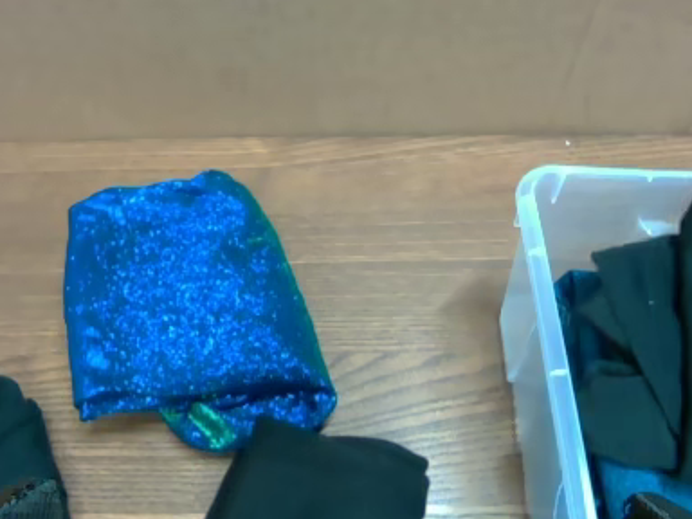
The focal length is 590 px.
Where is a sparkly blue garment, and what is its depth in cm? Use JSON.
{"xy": [193, 343], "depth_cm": 39.8}
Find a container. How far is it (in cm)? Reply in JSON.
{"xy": [590, 208], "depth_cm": 39.3}
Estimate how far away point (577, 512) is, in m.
0.264
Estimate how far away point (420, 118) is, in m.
0.587
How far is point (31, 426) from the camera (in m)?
0.393
